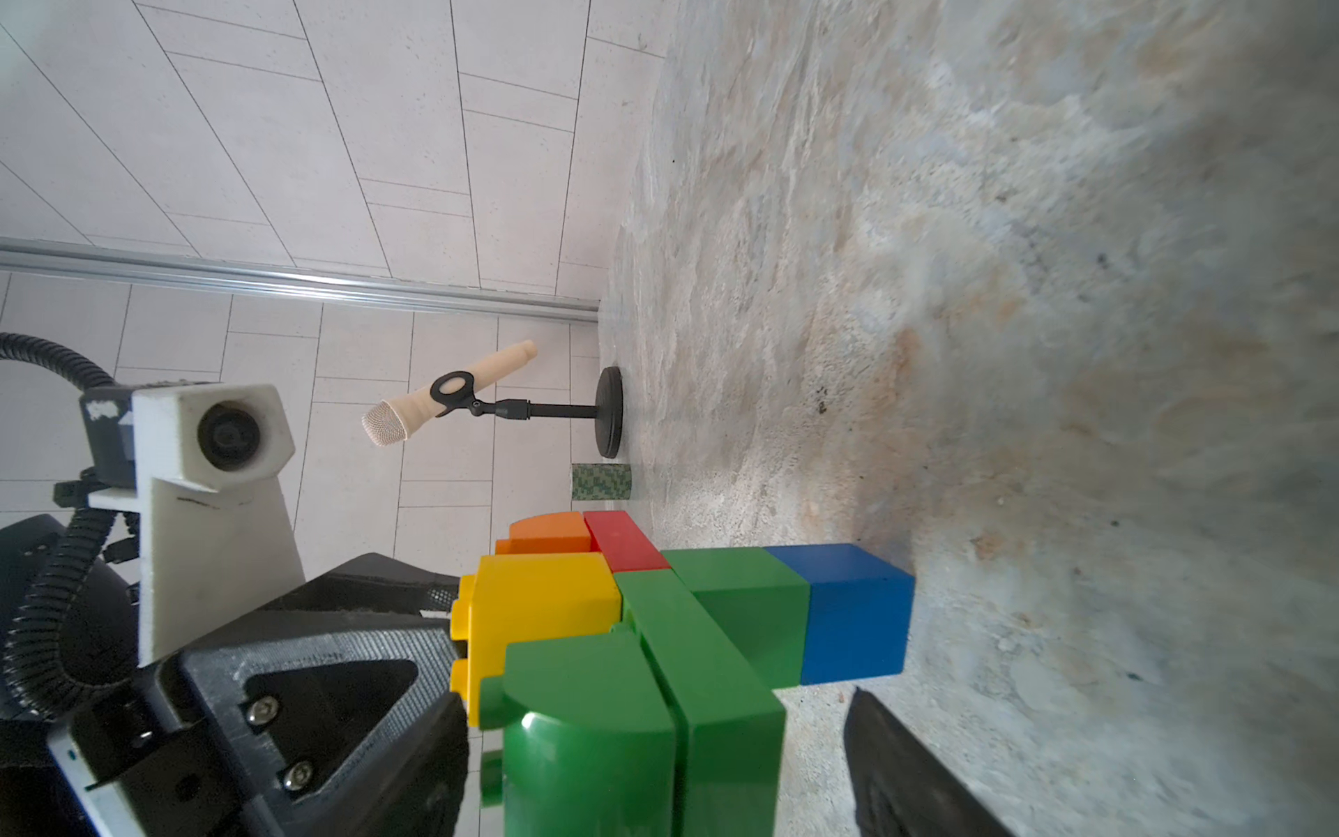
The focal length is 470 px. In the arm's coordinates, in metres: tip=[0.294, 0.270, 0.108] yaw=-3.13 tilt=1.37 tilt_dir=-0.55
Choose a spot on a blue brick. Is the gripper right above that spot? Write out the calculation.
Blue brick: pixel (862, 591)
Spot straight below the gripper: (651, 712)
Error right in the image ~ -0.037 m (measured parallel to the ground, though from here the point appears right of the landing spot)
Error up in the image ~ 0.012 m
Image right, in the arm's axes = (cos(yaw), sin(yaw)) = (cos(-3.13), sin(-3.13)) = (-1.000, -0.012)
Image up, in the arm's axes = (-sin(yaw), cos(yaw)) = (0.012, -1.000)
Move = error right * image right + error up * image up = -0.037 * (-1.000, -0.012) + 0.012 * (0.012, -1.000) = (0.037, -0.012) m
Target = tip + move = (0.294, 0.270) + (0.037, -0.012) = (0.331, 0.258) m
Distance to move = sqrt(0.037**2 + (-0.012)**2) = 0.039 m
Lined up (within 0.02 m)? 0.039 >= 0.02, so no
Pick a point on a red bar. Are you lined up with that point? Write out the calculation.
Red bar: pixel (630, 553)
Spot straight below the gripper: (651, 712)
Error right in the image ~ -0.056 m
Error up in the image ~ 0.023 m
Image right, in the arm's axes = (cos(yaw), sin(yaw)) = (cos(-3.13), sin(-3.13)) = (-1.000, -0.012)
Image up, in the arm's axes = (-sin(yaw), cos(yaw)) = (0.012, -1.000)
Move = error right * image right + error up * image up = -0.056 * (-1.000, -0.012) + 0.023 * (0.012, -1.000) = (0.056, -0.022) m
Target = tip + move = (0.294, 0.270) + (0.056, -0.022) = (0.350, 0.248) m
Distance to move = sqrt(0.056**2 + (-0.022)**2) = 0.060 m
Lined up (within 0.02 m)? 0.060 >= 0.02, so no
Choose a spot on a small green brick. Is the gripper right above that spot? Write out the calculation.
Small green brick: pixel (750, 591)
Spot straight below the gripper: (651, 712)
Error right in the image ~ -0.039 m (measured parallel to the ground, though from here the point appears right of the landing spot)
Error up in the image ~ 0.013 m
Image right, in the arm's axes = (cos(yaw), sin(yaw)) = (cos(-3.13), sin(-3.13)) = (-1.000, -0.012)
Image up, in the arm's axes = (-sin(yaw), cos(yaw)) = (0.012, -1.000)
Move = error right * image right + error up * image up = -0.039 * (-1.000, -0.012) + 0.013 * (0.012, -1.000) = (0.039, -0.013) m
Target = tip + move = (0.294, 0.270) + (0.039, -0.013) = (0.333, 0.257) m
Distance to move = sqrt(0.039**2 + (-0.013)**2) = 0.041 m
Lined up (within 0.02 m)? 0.041 >= 0.02, so no
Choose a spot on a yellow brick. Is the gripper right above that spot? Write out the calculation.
Yellow brick: pixel (532, 597)
Spot straight below the gripper: (651, 712)
Error right in the image ~ -0.034 m
Error up in the image ~ 0.015 m
Image right, in the arm's axes = (cos(yaw), sin(yaw)) = (cos(-3.13), sin(-3.13)) = (-1.000, -0.012)
Image up, in the arm's axes = (-sin(yaw), cos(yaw)) = (0.012, -1.000)
Move = error right * image right + error up * image up = -0.034 * (-1.000, -0.012) + 0.015 * (0.012, -1.000) = (0.034, -0.015) m
Target = tip + move = (0.294, 0.270) + (0.034, -0.015) = (0.328, 0.255) m
Distance to move = sqrt(0.034**2 + (-0.015)**2) = 0.037 m
Lined up (within 0.02 m)? 0.037 >= 0.02, so no
